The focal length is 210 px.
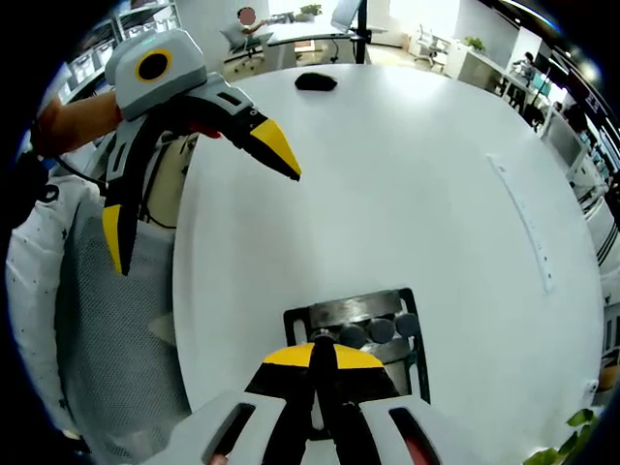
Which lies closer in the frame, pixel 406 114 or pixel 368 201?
pixel 368 201

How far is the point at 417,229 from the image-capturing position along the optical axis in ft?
0.771

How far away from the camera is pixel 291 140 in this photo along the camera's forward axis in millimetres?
298

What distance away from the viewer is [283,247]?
0.232 metres

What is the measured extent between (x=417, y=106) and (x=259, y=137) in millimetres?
421

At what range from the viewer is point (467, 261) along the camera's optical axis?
217 millimetres

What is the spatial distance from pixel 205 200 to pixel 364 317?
0.261 metres

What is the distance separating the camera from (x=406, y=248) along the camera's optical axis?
0.227 meters

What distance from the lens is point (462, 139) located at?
1.002 feet

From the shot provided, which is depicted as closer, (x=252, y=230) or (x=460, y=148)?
(x=252, y=230)

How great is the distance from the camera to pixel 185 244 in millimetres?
239

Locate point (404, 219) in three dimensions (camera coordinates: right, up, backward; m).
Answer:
(0.107, 0.036, -0.240)

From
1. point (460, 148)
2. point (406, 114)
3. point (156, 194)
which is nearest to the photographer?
point (460, 148)

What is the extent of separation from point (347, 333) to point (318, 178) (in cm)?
20.3

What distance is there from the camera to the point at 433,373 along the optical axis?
0.566 ft

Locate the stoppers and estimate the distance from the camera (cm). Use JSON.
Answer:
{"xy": [380, 329], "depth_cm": 13.7}

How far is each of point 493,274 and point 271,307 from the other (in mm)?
294

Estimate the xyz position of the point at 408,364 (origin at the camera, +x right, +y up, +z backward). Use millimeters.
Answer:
(87, -114, -164)
